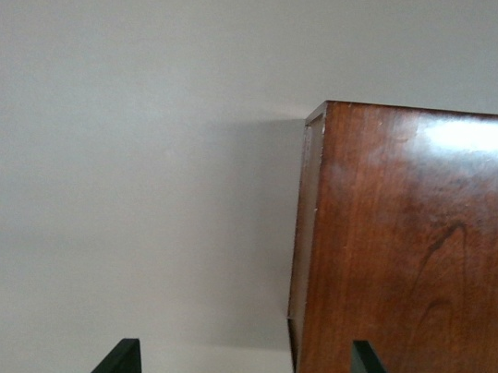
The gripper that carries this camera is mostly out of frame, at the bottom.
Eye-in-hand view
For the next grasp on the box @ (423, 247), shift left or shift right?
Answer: The side of the gripper that the box @ (423, 247) is on is the right.
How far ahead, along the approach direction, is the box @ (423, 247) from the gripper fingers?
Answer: The along-axis distance from the fingertips to the box @ (423, 247) works out to 228 millimeters.
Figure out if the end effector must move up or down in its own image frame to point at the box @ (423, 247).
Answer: To point right at the box @ (423, 247), the image-frame shift for the gripper is up.
